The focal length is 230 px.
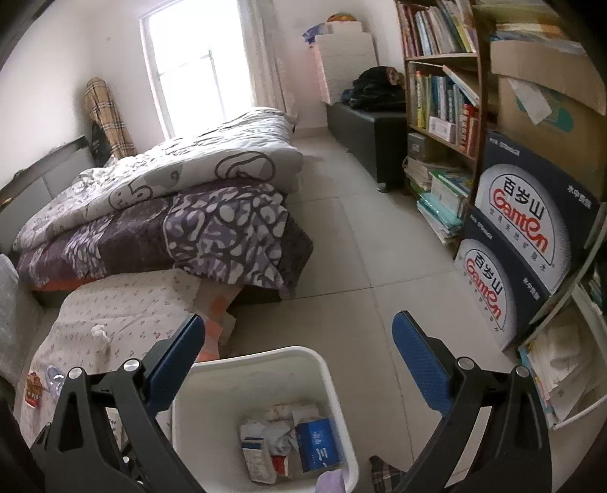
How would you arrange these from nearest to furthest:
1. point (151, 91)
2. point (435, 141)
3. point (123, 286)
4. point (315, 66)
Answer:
point (123, 286), point (435, 141), point (315, 66), point (151, 91)

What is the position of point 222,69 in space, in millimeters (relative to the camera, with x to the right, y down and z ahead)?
(-785, -1860, 1769)

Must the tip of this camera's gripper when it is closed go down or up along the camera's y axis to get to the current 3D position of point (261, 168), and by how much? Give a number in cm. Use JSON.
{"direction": "up", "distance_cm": 23.4}

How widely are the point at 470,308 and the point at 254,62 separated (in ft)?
8.018

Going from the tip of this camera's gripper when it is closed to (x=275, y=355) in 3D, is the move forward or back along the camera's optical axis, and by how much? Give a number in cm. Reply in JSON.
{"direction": "forward", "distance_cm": 16.8}

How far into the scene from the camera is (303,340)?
1.929 feet

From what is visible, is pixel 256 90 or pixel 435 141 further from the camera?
pixel 256 90

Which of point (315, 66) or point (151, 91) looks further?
point (151, 91)

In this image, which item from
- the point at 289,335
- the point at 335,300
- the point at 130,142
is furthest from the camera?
the point at 130,142

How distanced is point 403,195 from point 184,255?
1009 millimetres

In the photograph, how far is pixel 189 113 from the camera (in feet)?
6.718

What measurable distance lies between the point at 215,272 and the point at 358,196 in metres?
0.851

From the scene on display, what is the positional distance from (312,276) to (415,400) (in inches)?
19.41

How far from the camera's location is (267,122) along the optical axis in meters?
1.062

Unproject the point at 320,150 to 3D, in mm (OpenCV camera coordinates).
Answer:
(177, -823, 1780)

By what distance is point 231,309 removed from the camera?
70.0cm

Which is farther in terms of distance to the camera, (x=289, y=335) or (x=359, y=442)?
(x=289, y=335)

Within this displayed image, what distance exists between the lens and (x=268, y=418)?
1.332 ft

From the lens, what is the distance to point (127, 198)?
57.2 cm

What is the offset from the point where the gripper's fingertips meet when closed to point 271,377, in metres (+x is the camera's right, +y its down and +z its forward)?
(-0.044, 0.161, 0.197)

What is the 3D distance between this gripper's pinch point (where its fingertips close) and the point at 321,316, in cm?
53.3

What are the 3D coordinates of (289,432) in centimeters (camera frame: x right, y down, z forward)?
(-1.8, 36.2, 36.3)

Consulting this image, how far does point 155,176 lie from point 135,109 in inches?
93.97

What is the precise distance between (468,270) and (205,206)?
760 mm

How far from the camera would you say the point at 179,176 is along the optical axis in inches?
21.33

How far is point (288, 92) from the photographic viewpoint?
1.861m

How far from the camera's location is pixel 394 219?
928 mm
